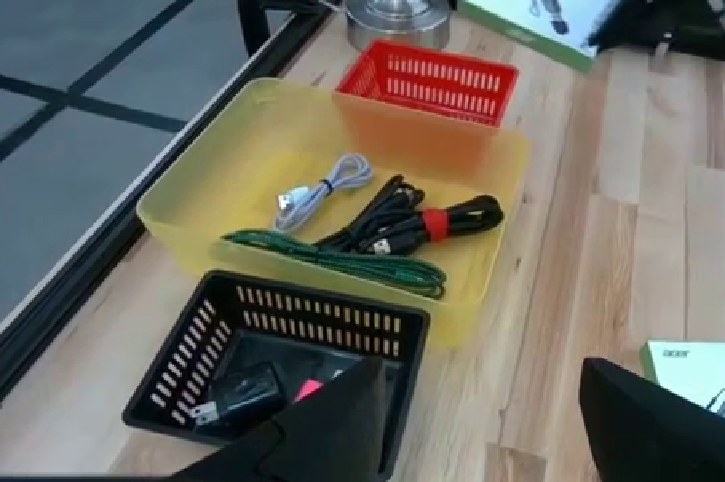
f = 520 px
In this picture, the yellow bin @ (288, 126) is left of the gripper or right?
Left.

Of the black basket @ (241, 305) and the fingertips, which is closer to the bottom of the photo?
The fingertips.

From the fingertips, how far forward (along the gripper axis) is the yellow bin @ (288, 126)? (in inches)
16.1in.

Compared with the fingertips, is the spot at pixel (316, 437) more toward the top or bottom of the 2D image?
Bottom.

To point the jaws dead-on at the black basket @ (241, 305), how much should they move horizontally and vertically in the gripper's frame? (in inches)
5.8in to the left, 3.0in down.

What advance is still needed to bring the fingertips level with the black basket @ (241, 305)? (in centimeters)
23.6cm.

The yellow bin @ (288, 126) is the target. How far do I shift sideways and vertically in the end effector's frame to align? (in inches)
6.0in to the left, 1.4in up.

